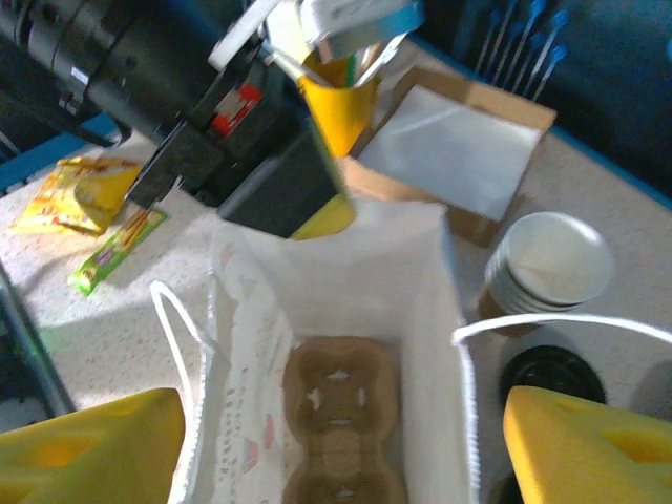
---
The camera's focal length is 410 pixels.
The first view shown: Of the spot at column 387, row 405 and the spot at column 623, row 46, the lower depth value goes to the spot at column 387, row 405.
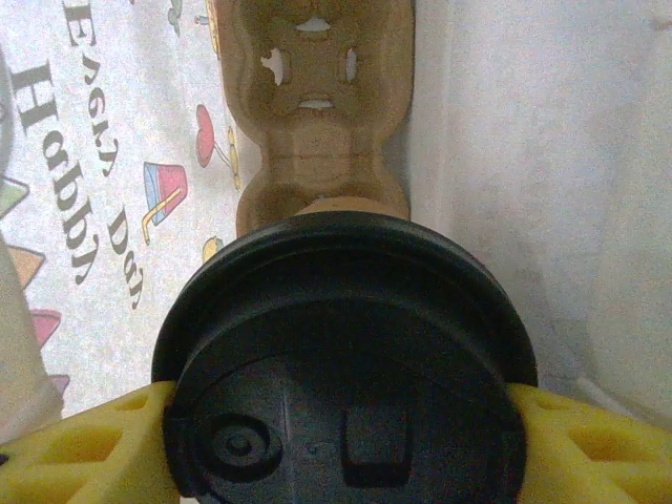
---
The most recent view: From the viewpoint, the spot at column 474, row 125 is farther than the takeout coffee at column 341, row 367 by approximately 74 millimetres.
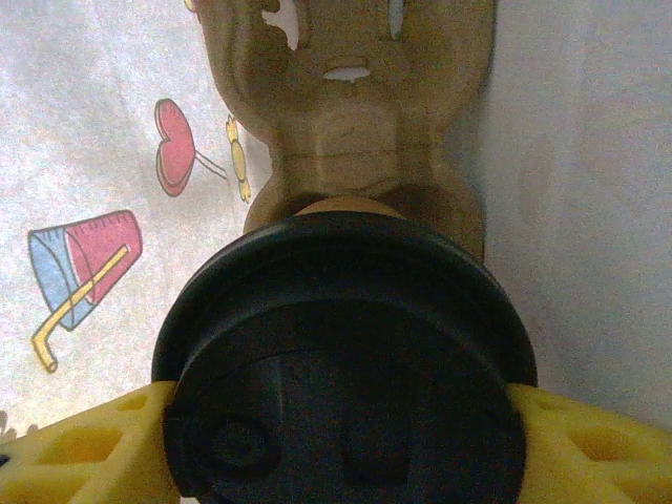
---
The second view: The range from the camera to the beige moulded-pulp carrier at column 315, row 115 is 249 millimetres.
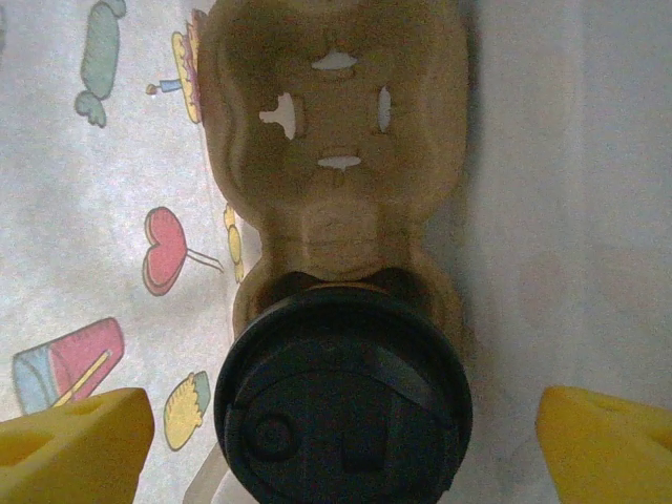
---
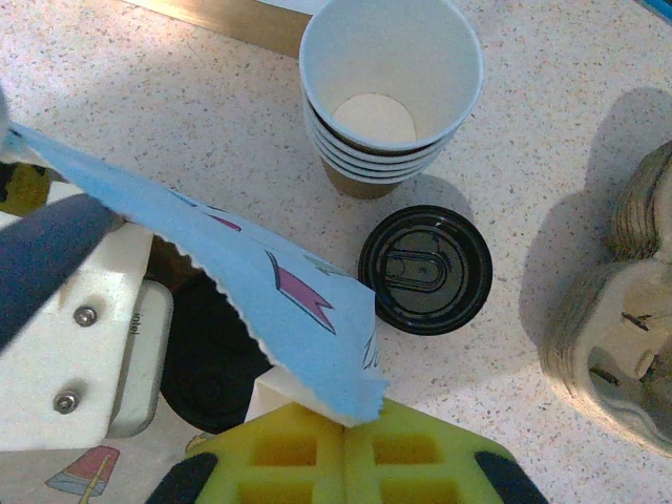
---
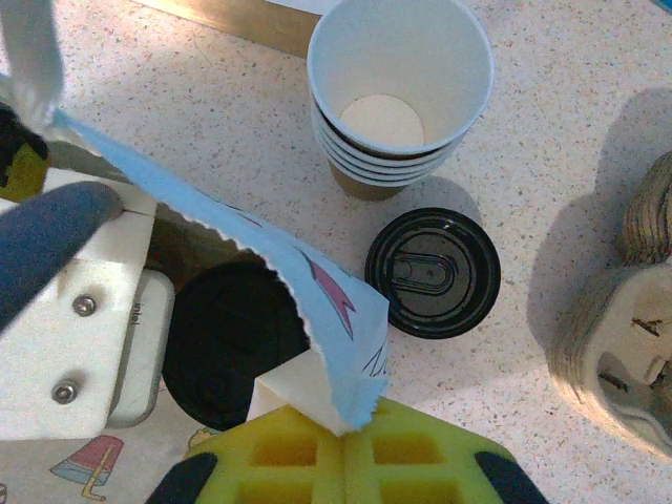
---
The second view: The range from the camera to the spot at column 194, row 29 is 187 millimetres.
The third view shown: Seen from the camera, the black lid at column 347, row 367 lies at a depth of 75 millimetres.
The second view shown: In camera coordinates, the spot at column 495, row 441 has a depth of 77 millimetres.
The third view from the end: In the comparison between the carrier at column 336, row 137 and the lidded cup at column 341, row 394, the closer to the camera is the lidded cup.
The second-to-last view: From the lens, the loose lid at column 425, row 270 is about 297 millimetres away.
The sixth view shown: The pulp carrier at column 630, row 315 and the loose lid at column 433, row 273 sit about 121 millimetres from each other.
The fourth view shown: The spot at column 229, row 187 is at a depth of 172 millimetres.
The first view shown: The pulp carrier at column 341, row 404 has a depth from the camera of 412 millimetres.
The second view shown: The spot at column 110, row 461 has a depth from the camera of 62 millimetres.
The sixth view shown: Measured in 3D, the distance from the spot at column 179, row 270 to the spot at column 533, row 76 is 328 millimetres.
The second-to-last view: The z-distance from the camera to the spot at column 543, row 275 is 327 millimetres.
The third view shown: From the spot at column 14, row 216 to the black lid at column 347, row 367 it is 70 millimetres.
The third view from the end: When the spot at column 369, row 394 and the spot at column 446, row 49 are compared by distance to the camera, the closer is the spot at column 369, row 394.
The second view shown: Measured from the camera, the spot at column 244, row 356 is 74 millimetres away.
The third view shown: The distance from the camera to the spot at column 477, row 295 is 86 millimetres.
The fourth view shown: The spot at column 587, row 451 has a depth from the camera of 76 millimetres.
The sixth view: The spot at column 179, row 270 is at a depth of 289 millimetres.
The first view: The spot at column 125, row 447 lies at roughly 70 millimetres from the camera.
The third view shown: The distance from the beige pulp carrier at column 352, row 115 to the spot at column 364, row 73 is 34 millimetres.
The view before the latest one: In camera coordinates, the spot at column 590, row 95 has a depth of 352 millimetres.
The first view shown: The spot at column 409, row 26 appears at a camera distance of 154 millimetres.
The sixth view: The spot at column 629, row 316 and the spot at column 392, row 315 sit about 142 millimetres from each other.
